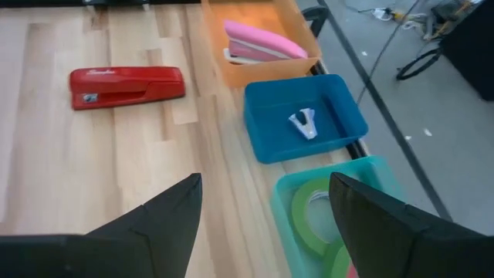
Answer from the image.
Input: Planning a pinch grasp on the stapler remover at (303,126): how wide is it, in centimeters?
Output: About 4.9 cm
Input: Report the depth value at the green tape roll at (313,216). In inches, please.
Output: About 15.3 in
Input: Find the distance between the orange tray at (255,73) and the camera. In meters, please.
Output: About 0.453 m
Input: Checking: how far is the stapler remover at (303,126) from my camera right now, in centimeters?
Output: About 44.9 cm
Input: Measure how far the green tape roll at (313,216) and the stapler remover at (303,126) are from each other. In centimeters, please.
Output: About 15.6 cm
